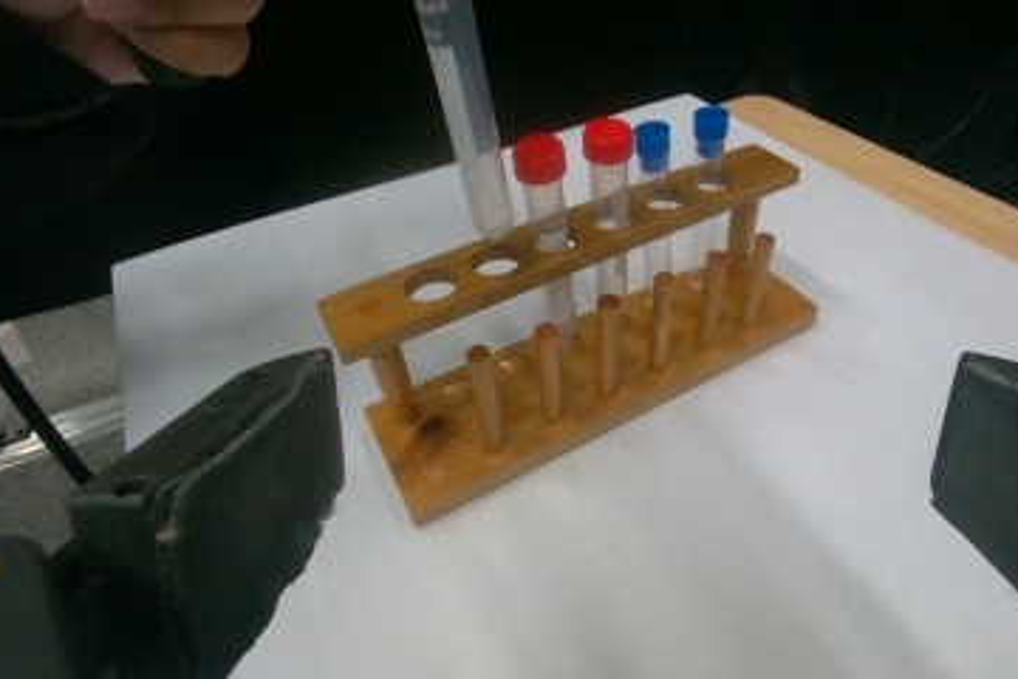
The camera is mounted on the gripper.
Would the red cap at [538, 151] be narrow enough to fit between fingers spread 0.03 m apart? Yes.
Relative to the red cap at [538, 151], how far left/right, up/down and forward/back is the wooden rack at [459, 445], using the camera's directions? Give it in m. Positive means left and up and forward. 0.039, -0.121, 0.043
